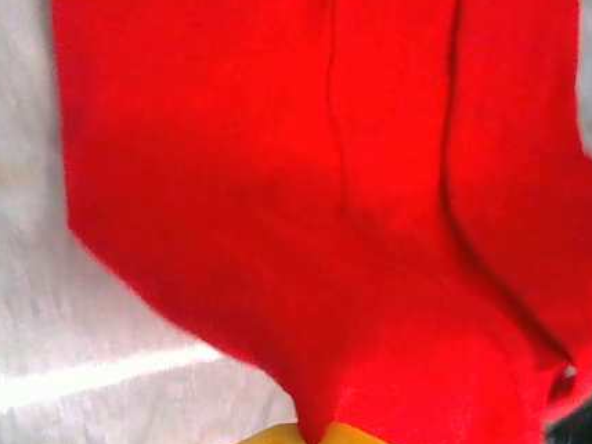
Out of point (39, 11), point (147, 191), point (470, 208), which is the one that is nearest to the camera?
point (39, 11)

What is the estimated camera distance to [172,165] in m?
0.162

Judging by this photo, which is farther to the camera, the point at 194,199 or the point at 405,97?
the point at 405,97

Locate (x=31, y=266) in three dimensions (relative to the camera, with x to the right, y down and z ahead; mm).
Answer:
(-69, 12, 141)

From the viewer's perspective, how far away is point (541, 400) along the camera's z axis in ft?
0.759

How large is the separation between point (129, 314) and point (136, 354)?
1.3cm

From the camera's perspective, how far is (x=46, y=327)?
145 mm

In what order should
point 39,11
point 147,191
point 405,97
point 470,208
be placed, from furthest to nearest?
point 470,208 → point 405,97 → point 147,191 → point 39,11

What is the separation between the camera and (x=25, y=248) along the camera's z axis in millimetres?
140

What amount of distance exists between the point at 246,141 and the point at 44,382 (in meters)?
0.093

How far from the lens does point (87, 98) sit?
0.478 feet

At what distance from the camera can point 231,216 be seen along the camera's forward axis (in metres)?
0.174

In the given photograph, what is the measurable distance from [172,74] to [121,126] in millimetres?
22

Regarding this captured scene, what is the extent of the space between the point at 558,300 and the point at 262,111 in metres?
0.155

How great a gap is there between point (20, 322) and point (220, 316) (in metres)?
0.055

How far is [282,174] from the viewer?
18.7 centimetres

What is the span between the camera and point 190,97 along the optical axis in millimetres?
164

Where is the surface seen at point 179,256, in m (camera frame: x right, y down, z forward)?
(-0.035, 0.010, 0.162)

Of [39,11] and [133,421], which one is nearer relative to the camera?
[39,11]

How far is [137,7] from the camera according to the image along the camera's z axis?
0.151 meters

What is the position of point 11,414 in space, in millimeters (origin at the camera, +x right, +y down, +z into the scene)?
(-76, 51, 142)

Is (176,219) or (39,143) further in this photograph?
(176,219)

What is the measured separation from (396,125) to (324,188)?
0.042m
